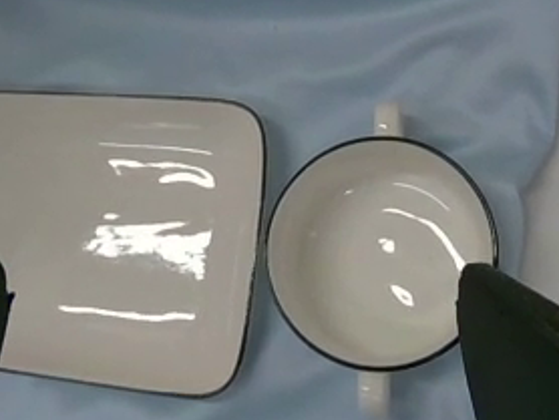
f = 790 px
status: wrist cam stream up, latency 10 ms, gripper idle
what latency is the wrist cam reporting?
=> 10 ms
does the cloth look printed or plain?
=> plain, with some soft folds
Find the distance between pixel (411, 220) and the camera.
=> Somewhere near 38.5 centimetres.
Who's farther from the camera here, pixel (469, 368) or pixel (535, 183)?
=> Pixel (535, 183) is further.
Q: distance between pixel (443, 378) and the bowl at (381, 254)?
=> ~6.7 centimetres
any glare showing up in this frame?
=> yes, bright reflections on the dishes
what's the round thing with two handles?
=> a bowl
